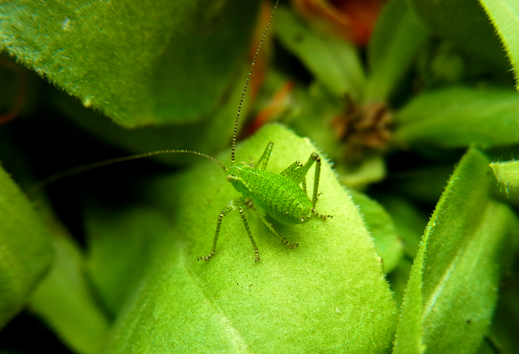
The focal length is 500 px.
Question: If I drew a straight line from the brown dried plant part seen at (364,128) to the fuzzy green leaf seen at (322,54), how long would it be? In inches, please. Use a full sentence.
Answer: The fuzzy green leaf seen at (322,54) lies at a distance from the brown dried plant part seen at (364,128) of about 0.4 in.

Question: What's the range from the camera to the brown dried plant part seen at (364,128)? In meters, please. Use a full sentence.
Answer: From where the picture was taken, the brown dried plant part seen at (364,128) is about 0.050 m away.

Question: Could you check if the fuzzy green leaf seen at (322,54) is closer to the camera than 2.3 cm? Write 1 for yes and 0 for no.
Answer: 0

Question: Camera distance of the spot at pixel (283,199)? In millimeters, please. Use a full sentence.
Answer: The spot at pixel (283,199) has a depth from the camera of 40 mm.

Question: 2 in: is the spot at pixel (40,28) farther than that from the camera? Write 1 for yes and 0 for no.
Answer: 0

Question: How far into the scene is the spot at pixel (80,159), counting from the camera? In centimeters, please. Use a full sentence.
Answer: From the lens, the spot at pixel (80,159) is about 5.5 cm away.

